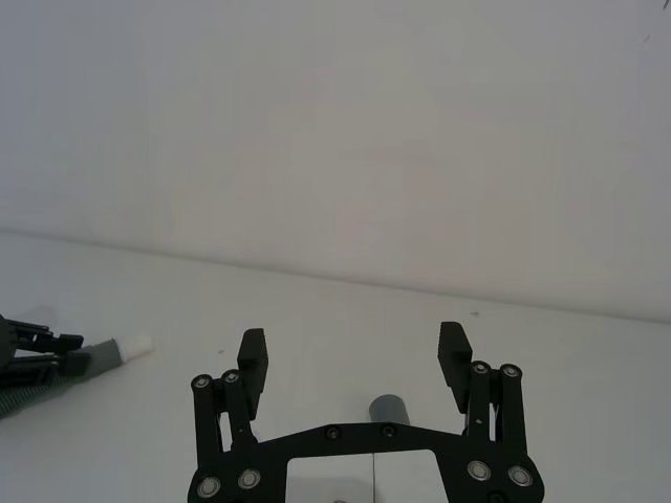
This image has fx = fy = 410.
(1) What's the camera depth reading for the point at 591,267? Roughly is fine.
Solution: 18 inches
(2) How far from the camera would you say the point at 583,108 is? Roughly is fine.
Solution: 15 inches
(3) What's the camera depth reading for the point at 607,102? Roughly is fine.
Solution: 15 inches
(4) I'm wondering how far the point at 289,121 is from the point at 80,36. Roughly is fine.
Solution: 9 inches
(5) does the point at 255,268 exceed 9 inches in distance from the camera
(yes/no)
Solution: yes
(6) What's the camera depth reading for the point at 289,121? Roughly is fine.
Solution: 17 inches
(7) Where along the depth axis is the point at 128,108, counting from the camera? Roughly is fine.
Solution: 18 inches
